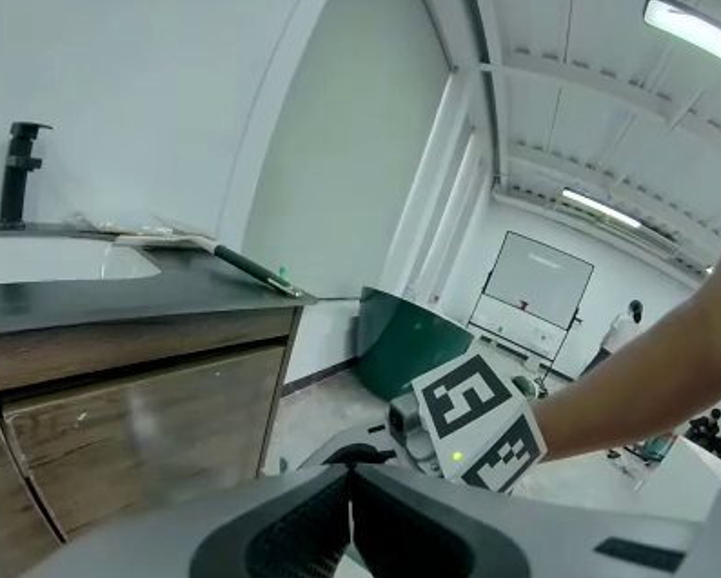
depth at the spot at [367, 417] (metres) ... 1.48
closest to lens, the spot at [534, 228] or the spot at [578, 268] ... spot at [578, 268]
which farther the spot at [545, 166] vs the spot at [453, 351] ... spot at [545, 166]
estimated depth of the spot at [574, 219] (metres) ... 3.88
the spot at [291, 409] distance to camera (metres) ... 1.32
